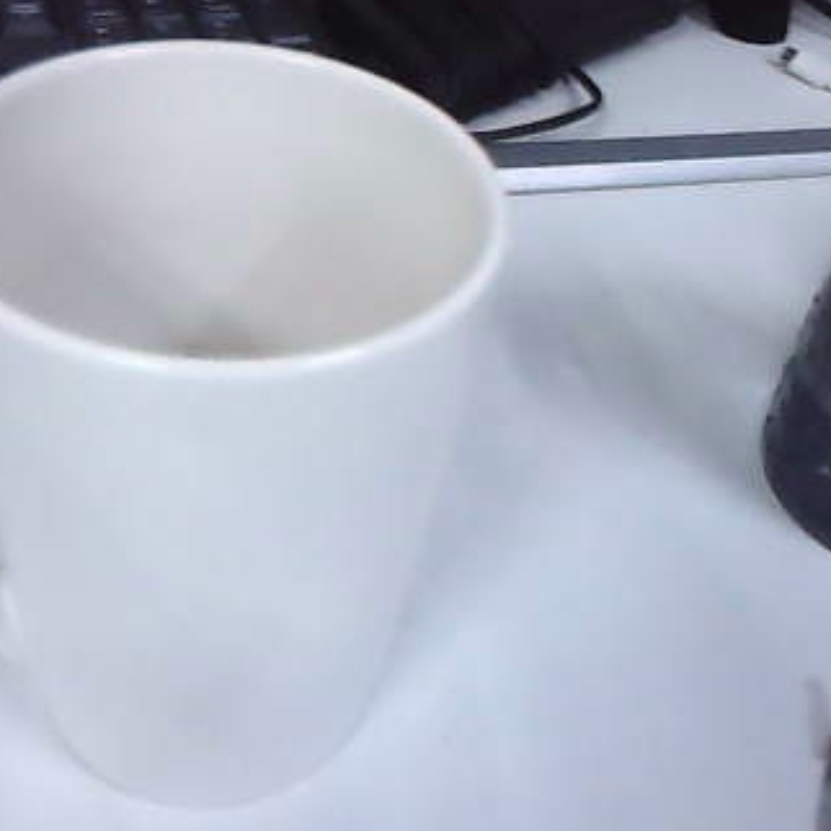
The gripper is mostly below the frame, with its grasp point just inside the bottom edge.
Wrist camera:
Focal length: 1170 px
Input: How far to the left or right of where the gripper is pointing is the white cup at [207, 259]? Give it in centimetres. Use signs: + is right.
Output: -4
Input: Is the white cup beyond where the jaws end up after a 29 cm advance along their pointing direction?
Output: No.
